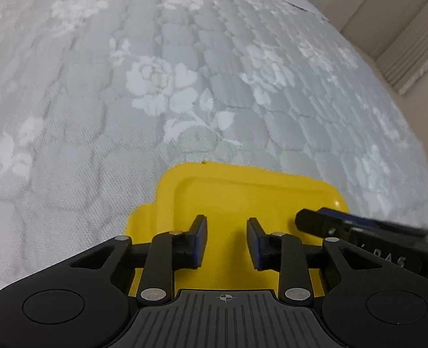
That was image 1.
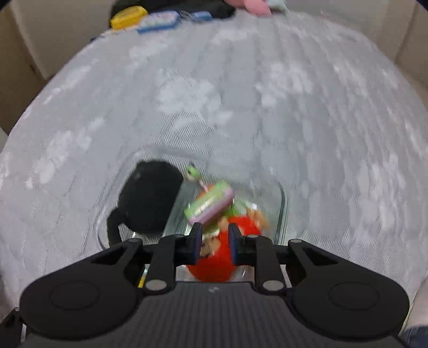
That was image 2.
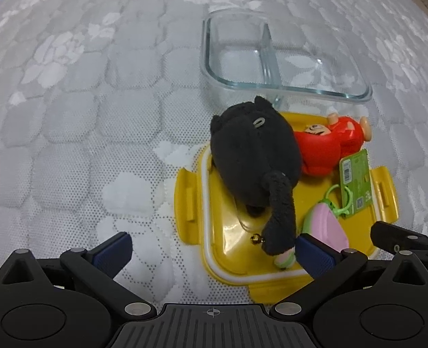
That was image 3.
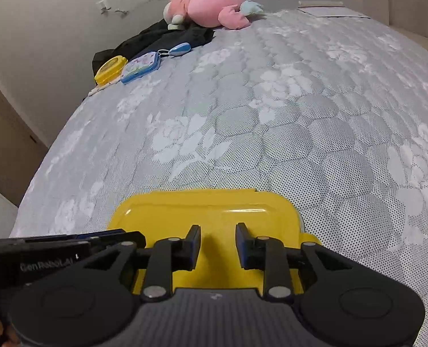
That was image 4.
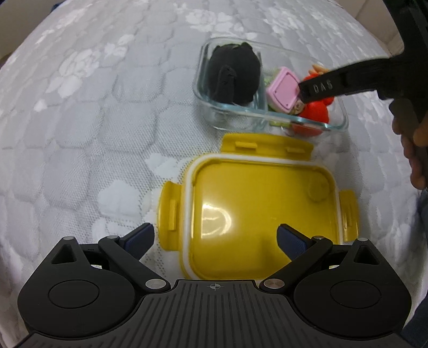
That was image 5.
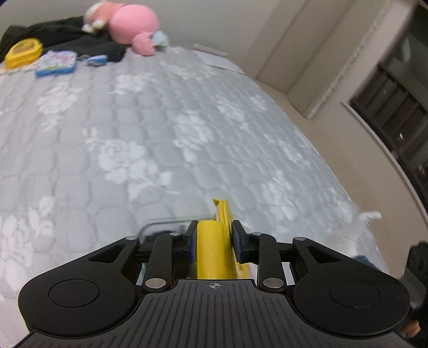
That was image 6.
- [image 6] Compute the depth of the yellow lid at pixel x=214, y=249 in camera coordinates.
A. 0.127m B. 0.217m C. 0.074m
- A
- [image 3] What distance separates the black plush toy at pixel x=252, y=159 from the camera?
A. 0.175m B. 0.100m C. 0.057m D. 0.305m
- A
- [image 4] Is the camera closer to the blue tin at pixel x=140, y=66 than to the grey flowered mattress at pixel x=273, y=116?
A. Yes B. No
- B
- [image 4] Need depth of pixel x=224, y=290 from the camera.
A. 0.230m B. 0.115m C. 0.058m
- C
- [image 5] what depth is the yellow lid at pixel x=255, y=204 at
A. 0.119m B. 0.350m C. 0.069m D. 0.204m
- D
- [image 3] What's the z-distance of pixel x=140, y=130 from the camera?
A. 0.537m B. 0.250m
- B
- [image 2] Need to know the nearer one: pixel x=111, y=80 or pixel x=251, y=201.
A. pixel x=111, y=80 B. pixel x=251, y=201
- B
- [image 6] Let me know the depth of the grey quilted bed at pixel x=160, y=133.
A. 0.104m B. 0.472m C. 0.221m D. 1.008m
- B
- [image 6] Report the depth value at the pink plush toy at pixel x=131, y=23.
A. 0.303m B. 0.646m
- B
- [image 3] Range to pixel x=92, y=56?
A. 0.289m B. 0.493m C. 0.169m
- A
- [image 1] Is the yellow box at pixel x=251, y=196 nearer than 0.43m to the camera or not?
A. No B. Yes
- B
